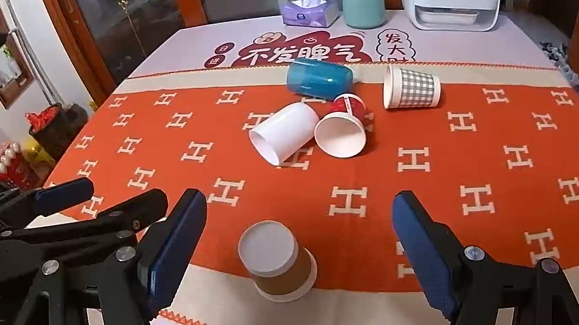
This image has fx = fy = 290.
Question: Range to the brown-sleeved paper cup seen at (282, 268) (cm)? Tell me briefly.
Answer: Approximately 23.9 cm.

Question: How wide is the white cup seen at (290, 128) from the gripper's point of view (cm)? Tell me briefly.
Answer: Roughly 6.2 cm.

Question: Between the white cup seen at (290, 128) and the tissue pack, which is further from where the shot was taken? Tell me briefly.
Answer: I'd go with the tissue pack.

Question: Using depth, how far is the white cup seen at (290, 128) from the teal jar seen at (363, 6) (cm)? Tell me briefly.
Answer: Looks like 44.8 cm.

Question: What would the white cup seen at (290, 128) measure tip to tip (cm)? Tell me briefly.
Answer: Roughly 10.7 cm.

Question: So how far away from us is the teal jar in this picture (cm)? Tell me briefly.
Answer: Looks like 69.6 cm.

